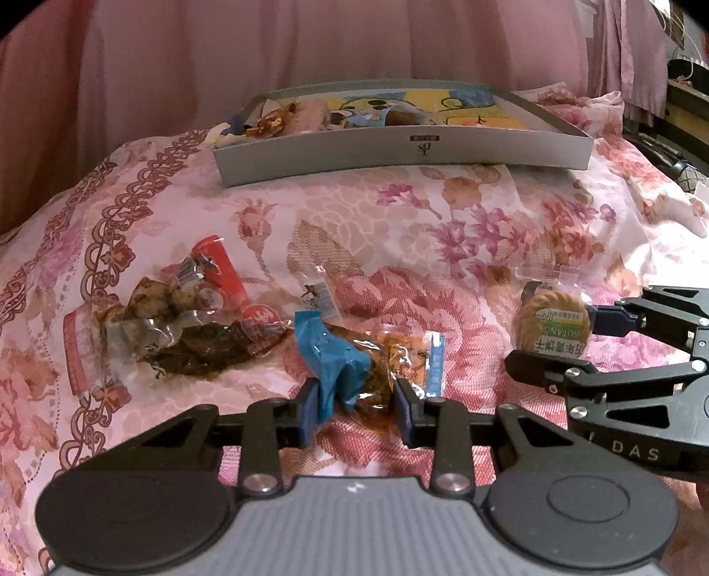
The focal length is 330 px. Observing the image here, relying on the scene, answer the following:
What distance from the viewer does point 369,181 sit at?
234mm

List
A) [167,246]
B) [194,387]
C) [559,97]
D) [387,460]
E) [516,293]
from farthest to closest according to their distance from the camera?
[559,97] > [516,293] > [167,246] > [194,387] > [387,460]

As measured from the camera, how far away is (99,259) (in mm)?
187

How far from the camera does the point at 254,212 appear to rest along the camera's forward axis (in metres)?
0.212

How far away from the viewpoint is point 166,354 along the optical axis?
0.540 ft

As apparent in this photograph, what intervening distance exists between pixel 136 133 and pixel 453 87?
1.660 ft

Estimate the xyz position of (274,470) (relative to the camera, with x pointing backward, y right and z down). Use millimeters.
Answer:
(-63, -18, 35)

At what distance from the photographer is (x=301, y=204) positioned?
0.714 ft

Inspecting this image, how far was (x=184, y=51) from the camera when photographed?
1.185 ft

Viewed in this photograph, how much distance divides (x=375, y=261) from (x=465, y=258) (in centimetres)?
6.5

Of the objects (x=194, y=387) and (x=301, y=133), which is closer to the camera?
(x=194, y=387)

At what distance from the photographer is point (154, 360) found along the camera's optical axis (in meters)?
0.162

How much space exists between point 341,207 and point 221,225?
0.084 metres

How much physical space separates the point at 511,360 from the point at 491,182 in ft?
0.499

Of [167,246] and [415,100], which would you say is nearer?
[167,246]

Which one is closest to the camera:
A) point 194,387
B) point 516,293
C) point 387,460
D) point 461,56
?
point 387,460

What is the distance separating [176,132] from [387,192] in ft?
1.481

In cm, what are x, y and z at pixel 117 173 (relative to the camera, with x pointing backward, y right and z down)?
(-26.5, -26.0, -14.6)

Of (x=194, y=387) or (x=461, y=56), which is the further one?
(x=461, y=56)

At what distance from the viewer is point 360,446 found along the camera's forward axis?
0.145 m

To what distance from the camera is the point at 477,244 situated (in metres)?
0.221

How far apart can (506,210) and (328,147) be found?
145 millimetres

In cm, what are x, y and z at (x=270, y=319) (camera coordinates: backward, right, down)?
(-18.6, -5.0, 0.7)
